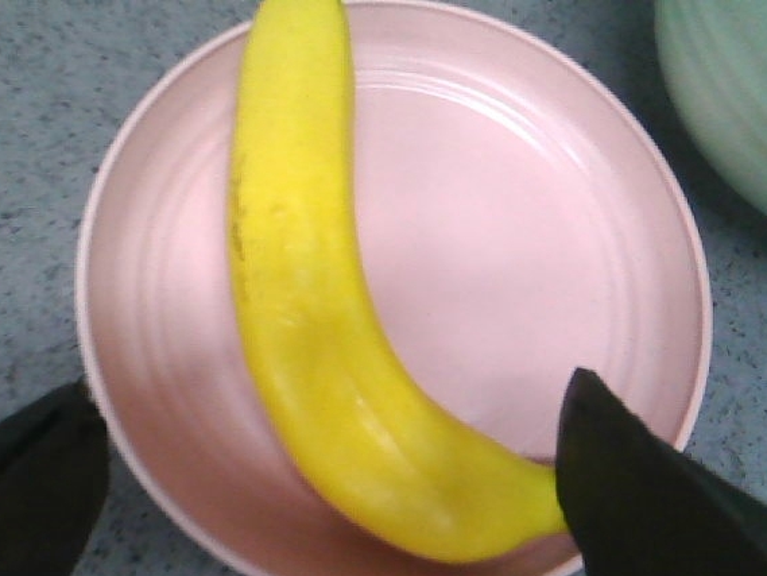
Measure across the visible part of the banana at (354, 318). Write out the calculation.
Physical size: about 15.2 cm
Endpoints: (241, 69), (464, 561)
Size in pixels = sqrt((464 - 241)^2 + (561 - 69)^2) = 540 px
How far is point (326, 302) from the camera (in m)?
0.175
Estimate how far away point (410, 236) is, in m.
0.225
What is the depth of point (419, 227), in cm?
22.6
